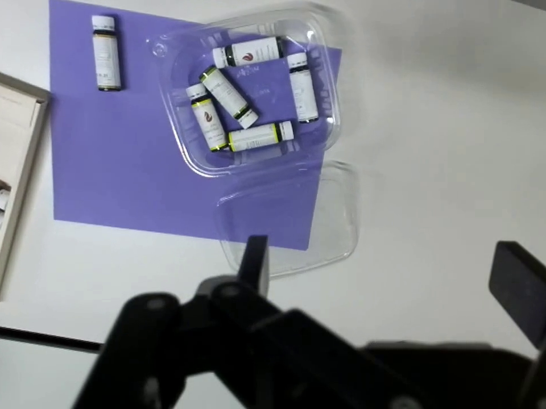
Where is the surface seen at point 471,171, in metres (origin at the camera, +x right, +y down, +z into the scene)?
(0.265, -0.044, 0.540)

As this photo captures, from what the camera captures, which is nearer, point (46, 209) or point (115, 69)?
point (115, 69)

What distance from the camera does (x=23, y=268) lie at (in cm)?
56.6

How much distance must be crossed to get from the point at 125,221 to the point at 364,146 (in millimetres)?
320

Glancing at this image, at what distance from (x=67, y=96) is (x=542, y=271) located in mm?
516

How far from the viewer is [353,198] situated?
1.795ft

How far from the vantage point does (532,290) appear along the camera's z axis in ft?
0.41

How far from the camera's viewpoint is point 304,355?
84 millimetres

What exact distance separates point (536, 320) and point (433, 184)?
44.4 centimetres

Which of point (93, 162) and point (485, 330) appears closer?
point (93, 162)

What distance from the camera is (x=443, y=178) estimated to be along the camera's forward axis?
54.2cm

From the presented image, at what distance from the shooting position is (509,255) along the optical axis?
14.1 centimetres

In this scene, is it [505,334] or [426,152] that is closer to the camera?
[426,152]

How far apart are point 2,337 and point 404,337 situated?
56.3 cm

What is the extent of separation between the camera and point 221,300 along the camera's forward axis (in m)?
0.11

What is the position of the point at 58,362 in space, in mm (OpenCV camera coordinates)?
(-299, 222, 610)

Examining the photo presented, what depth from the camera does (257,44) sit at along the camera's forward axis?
47.1 centimetres
